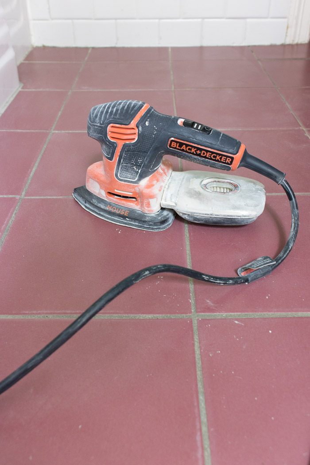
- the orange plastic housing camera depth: 66 centimetres
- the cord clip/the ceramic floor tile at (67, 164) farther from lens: The ceramic floor tile
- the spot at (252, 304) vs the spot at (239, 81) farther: The spot at (239, 81)
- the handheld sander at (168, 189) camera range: 66 centimetres
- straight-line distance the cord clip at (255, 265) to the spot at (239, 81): 57 centimetres
